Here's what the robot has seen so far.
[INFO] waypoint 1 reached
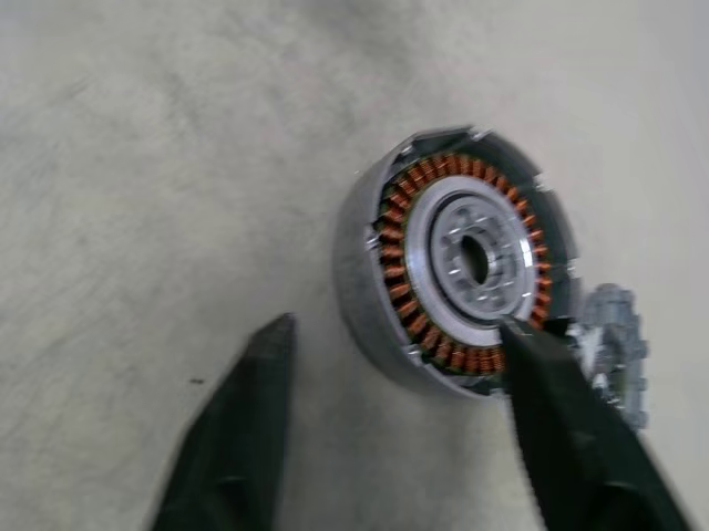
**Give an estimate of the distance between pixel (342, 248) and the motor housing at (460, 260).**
roughly 37 mm

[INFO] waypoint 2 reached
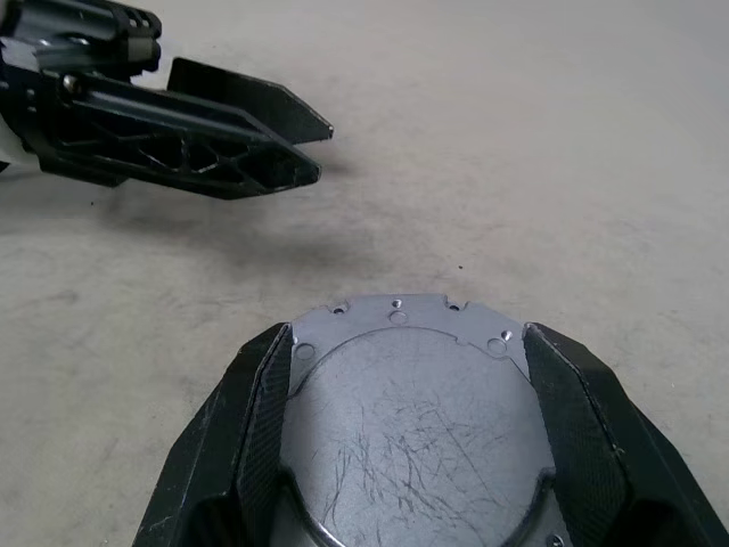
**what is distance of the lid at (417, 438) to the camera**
roughly 92 mm

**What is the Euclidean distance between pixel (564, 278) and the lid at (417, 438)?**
roughly 107 mm

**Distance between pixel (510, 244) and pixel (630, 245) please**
roughly 50 mm

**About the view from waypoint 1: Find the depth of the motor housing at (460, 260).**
roughly 133 mm

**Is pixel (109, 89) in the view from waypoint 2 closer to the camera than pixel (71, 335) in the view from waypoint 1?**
no

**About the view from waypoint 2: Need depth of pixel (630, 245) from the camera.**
roughly 183 mm

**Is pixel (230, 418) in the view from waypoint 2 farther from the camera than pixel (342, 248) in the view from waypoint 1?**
no

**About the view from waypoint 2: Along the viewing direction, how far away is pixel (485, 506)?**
roughly 82 mm

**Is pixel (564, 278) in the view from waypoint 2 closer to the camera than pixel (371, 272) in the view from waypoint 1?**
no

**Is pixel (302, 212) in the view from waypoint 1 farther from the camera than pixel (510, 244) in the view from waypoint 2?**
no

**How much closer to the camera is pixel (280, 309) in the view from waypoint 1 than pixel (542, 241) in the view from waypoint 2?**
73 mm

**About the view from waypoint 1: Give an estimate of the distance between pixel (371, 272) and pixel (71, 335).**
roughly 68 mm

